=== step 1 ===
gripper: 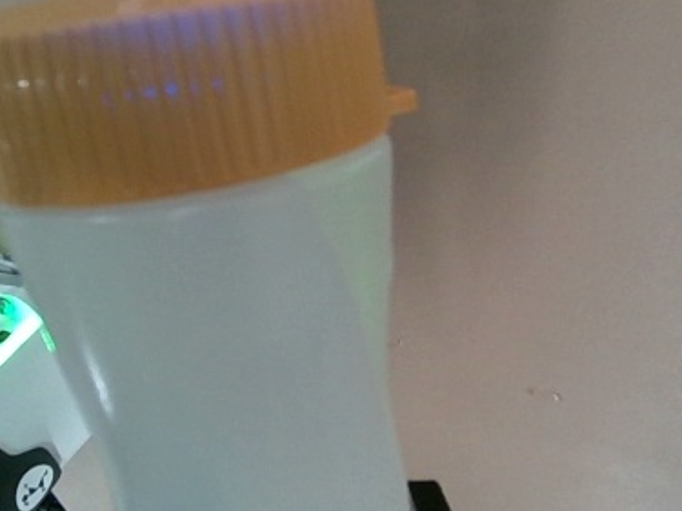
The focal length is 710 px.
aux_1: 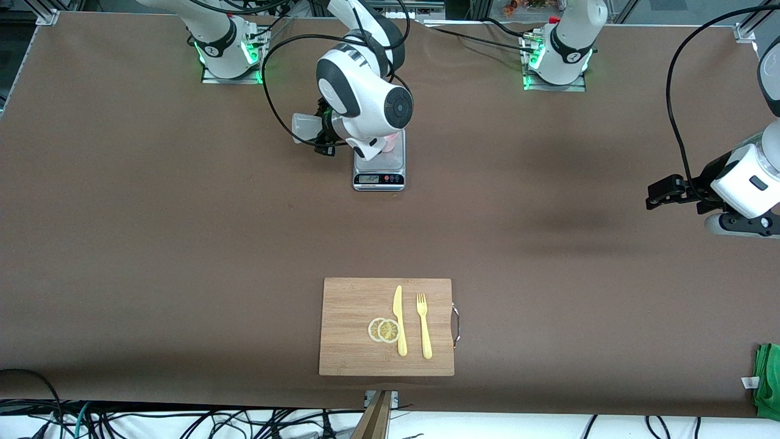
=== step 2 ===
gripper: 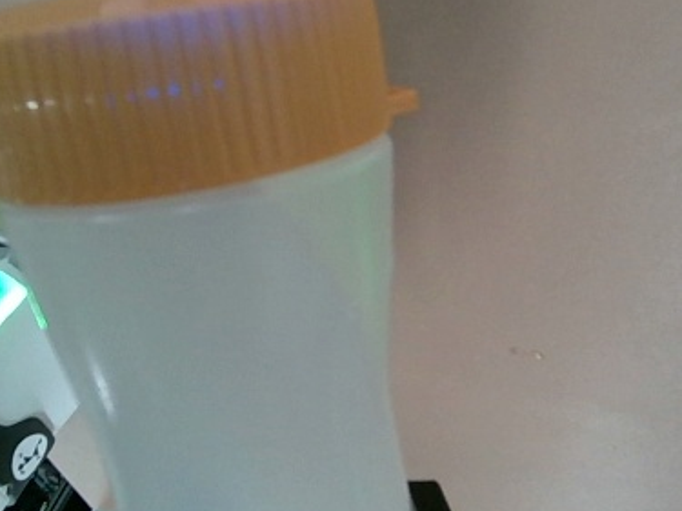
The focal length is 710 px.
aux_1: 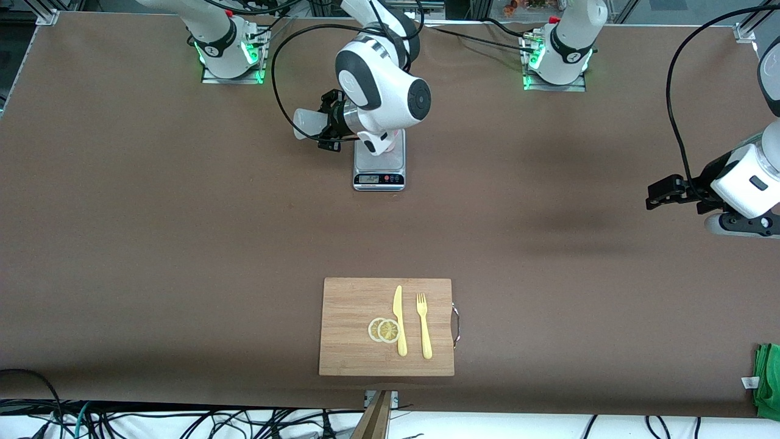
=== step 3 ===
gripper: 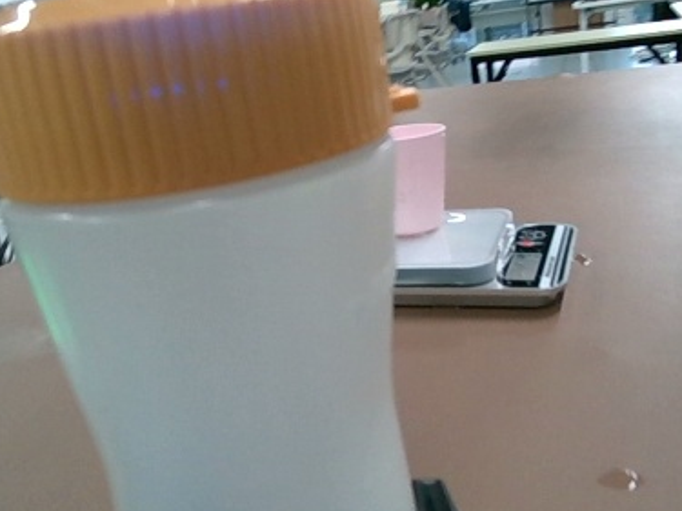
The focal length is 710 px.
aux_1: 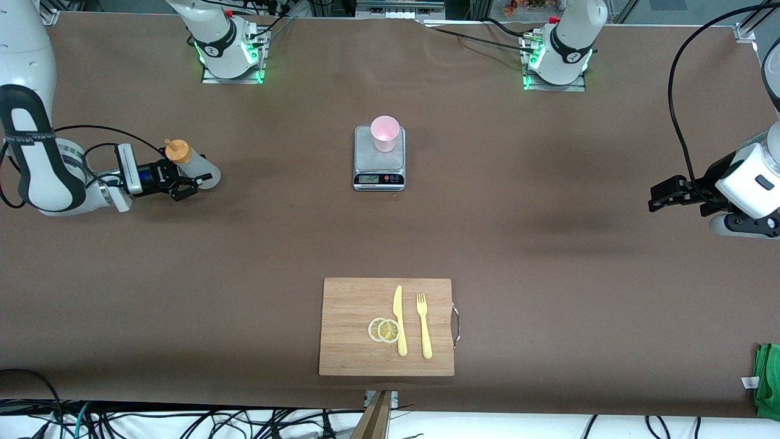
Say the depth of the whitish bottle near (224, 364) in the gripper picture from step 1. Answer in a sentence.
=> The depth is 0.081 m.
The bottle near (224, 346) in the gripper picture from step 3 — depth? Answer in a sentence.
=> Its depth is about 0.079 m.
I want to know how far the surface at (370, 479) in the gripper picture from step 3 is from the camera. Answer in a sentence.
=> It's roughly 0.096 m from the lens.
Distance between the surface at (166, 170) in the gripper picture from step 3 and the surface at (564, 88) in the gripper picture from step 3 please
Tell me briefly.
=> Approximately 1.520 m.
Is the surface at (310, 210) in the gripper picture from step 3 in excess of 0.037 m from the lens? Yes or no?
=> Yes
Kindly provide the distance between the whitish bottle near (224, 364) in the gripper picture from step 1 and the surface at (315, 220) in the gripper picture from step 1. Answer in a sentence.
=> It's about 0.020 m.
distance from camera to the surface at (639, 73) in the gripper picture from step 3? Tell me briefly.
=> Roughly 1.508 m from the viewpoint.
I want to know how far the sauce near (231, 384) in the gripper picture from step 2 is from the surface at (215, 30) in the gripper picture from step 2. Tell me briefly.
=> Around 0.040 m, point to point.
